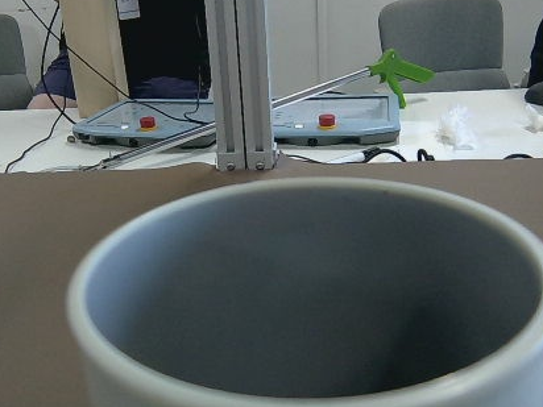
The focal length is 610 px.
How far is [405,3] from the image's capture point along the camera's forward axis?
6.201 feet

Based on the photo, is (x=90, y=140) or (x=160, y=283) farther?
(x=90, y=140)

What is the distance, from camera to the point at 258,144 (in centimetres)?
66.0

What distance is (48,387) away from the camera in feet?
1.239

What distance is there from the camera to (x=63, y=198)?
25.53 inches

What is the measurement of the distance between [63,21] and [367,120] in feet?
2.140

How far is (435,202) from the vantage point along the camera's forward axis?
0.133 m

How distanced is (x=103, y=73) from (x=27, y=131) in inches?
7.86

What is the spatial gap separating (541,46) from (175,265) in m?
1.449

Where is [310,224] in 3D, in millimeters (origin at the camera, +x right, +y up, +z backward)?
(9, -5, -141)

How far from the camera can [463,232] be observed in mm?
129

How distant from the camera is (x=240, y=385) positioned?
14.8 centimetres

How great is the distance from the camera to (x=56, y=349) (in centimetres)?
41.2

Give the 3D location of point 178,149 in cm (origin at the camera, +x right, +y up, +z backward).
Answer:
(-16.6, 9.7, -107.9)

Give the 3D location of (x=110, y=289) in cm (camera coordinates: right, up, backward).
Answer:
(-3.1, -1.7, -11.9)

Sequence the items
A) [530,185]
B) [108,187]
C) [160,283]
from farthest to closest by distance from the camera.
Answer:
[108,187], [530,185], [160,283]

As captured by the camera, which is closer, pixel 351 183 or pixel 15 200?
pixel 351 183

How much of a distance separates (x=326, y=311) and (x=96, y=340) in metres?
0.066

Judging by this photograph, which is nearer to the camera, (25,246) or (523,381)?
(523,381)

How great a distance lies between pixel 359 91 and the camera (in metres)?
1.221

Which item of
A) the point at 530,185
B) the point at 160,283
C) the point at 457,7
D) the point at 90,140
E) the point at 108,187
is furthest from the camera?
the point at 457,7

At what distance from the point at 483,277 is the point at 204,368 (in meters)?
0.065

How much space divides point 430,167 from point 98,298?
600mm
